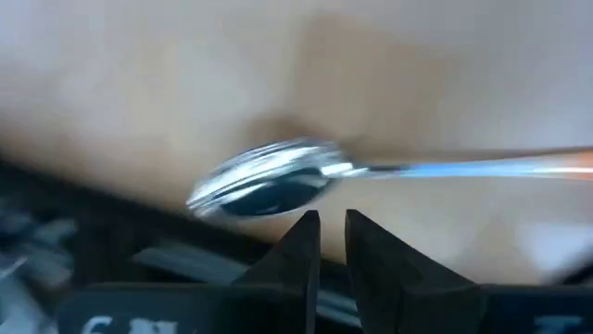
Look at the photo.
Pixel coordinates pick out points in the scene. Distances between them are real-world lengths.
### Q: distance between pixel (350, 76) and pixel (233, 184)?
0.063 meters

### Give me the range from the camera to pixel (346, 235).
0.095 meters

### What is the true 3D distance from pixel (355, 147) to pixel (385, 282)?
0.070 meters

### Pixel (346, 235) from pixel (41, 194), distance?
0.178 meters

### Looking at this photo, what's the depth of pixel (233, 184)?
0.126 meters

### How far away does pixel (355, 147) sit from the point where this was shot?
0.126 meters

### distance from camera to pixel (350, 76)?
0.108 meters

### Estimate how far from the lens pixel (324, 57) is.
0.105 meters

